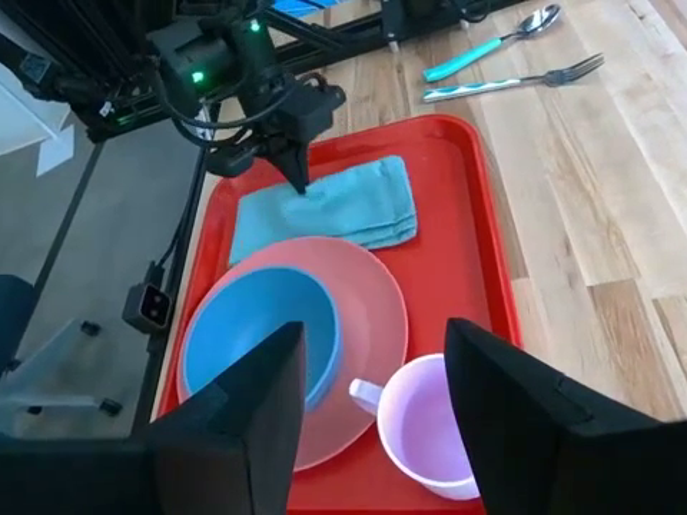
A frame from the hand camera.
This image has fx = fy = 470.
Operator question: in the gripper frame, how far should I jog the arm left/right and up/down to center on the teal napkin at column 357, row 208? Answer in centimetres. 2.1 to the right, 7.8 down
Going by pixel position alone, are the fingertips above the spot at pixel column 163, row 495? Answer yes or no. Yes
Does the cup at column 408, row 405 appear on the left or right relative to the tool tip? right
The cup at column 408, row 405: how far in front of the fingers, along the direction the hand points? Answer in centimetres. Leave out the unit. 18.9
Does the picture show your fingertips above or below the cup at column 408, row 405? Above
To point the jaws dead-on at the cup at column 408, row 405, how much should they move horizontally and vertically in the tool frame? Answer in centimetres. 4.8 to the right, 16.8 down
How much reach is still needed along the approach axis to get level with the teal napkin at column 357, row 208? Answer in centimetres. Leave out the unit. 42.7
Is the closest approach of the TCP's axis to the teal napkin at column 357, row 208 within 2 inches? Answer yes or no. No
